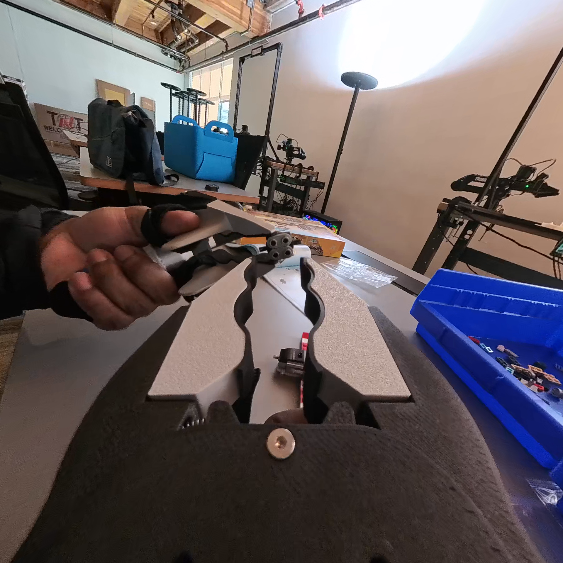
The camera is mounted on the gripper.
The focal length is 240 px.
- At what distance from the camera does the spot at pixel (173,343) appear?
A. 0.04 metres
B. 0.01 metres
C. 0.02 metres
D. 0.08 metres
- D
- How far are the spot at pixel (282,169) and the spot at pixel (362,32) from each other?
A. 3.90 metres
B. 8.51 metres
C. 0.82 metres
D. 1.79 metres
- D
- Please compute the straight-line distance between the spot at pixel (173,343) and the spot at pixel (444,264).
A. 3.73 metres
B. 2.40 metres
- B
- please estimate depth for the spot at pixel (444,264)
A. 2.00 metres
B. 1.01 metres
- A
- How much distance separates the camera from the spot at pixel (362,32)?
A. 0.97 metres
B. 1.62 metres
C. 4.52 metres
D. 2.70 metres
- D
